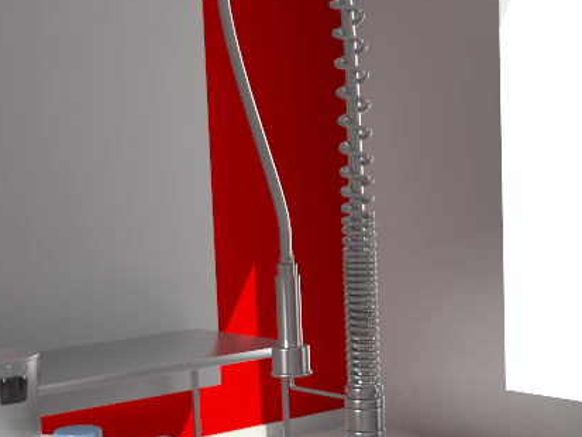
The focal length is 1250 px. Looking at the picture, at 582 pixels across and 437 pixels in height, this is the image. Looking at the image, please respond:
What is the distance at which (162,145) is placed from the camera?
215 inches

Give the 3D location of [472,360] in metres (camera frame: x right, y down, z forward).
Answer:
(0.85, 0.67, 5.99)

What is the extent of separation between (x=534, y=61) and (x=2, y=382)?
4.13 metres

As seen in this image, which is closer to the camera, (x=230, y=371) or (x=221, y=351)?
(x=221, y=351)

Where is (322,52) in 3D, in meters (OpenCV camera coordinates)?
(0.15, -0.82, 6.43)

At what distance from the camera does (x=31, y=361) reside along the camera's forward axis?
2311mm

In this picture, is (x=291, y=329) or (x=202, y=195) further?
(x=202, y=195)

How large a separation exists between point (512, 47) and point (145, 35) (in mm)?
1648

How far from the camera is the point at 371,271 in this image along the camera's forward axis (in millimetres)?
1303

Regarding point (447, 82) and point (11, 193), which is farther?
point (447, 82)

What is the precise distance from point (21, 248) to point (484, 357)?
7.39ft

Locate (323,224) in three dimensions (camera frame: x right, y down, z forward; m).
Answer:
(0.16, 0.03, 6.45)

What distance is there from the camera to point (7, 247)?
4.97m

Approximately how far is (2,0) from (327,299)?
2397mm

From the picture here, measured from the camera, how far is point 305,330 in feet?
20.9

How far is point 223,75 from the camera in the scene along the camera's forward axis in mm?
6031

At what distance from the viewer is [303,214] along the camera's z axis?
6.36m

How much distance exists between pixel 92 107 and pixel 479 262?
1950 millimetres

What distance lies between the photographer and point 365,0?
6385mm

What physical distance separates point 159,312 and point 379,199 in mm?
1472

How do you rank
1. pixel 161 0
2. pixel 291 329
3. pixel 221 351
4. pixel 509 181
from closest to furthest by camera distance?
1. pixel 291 329
2. pixel 221 351
3. pixel 161 0
4. pixel 509 181

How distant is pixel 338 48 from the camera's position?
6.50 m

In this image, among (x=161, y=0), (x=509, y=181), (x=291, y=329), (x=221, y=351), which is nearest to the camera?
(x=291, y=329)
